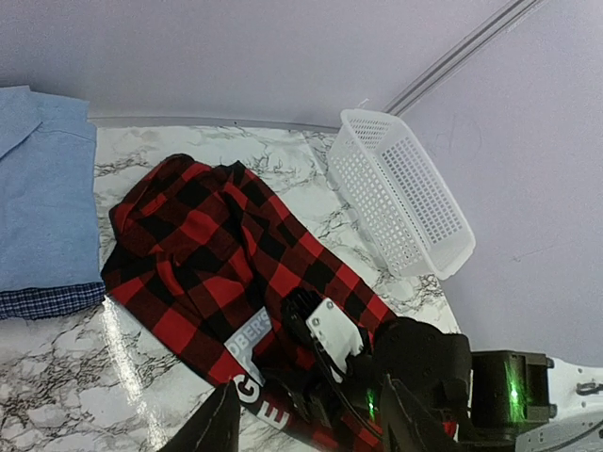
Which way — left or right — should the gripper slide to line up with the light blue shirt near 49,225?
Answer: left
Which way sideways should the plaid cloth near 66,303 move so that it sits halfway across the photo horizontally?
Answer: right
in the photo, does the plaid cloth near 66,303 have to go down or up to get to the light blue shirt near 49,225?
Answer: up
